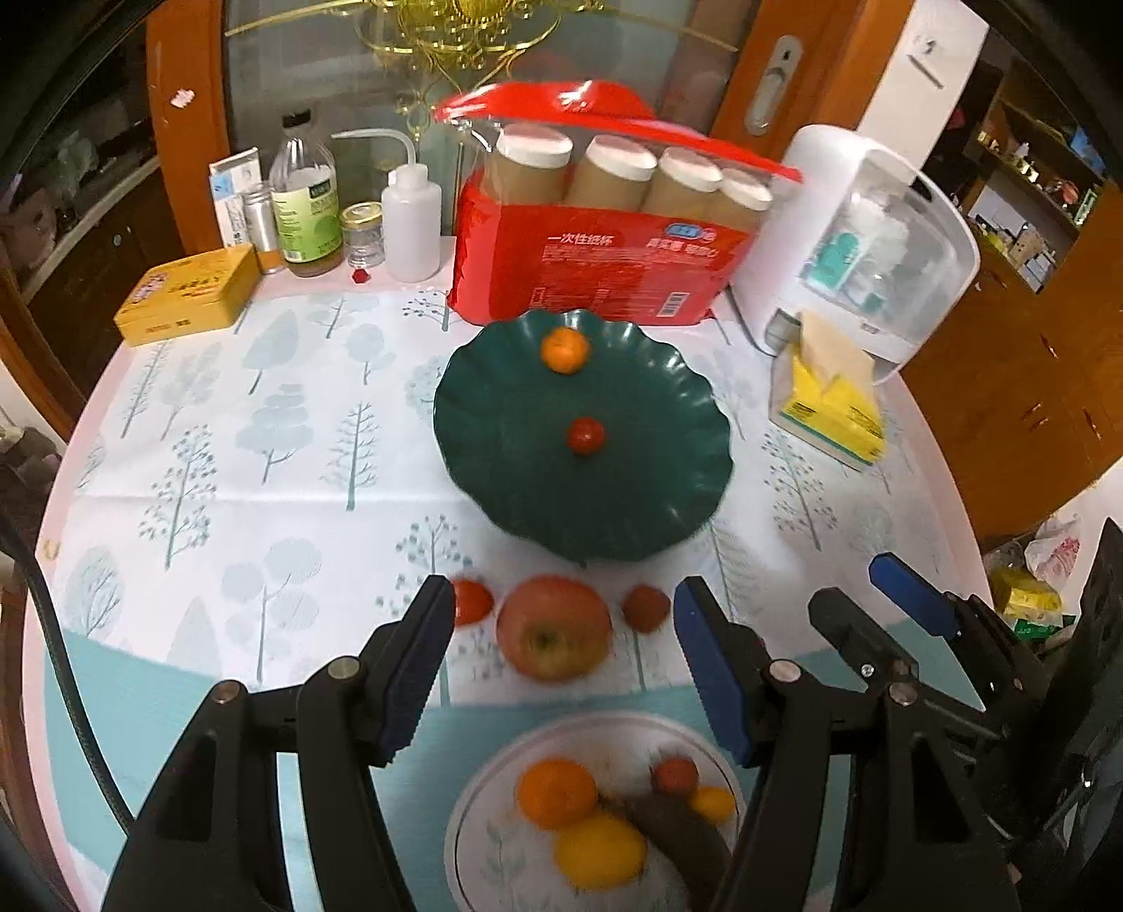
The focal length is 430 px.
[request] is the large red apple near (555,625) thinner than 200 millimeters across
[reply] yes
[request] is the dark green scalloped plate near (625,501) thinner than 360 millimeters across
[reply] yes
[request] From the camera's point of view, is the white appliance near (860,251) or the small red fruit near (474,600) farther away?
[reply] white appliance
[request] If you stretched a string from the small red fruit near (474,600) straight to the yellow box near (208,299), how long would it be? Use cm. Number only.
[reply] 40.9
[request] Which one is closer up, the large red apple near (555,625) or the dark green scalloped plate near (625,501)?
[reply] large red apple
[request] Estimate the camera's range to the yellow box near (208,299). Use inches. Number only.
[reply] 12.2
